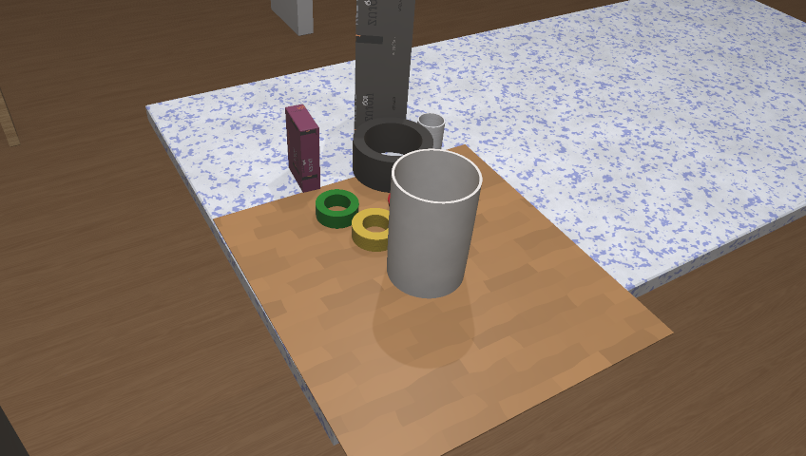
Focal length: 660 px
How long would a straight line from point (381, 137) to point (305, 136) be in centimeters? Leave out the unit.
14.3

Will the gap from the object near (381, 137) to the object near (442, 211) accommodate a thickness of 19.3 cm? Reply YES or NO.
NO.

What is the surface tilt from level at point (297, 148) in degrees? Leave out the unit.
90

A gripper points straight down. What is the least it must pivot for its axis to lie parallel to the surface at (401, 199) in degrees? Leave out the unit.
0

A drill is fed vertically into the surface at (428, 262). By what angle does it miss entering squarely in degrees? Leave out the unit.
89

